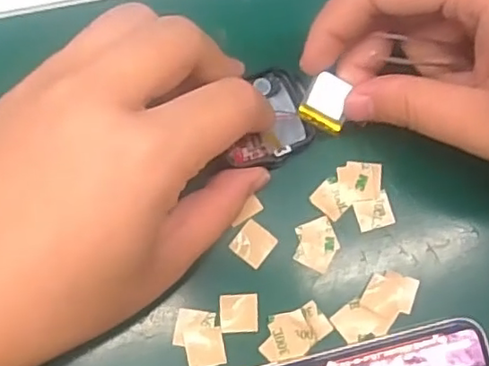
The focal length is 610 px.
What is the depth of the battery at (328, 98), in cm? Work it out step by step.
Opposite edges: (340, 78), (315, 126)
True span ≈ 2.2 cm
Span in pixels = √((340 − 315)² + (126 − 78)²) = 54 px
Depth = focal length × true span ÷ span in pixels = 610 × 2.2 ÷ 54 = 24.9 cm
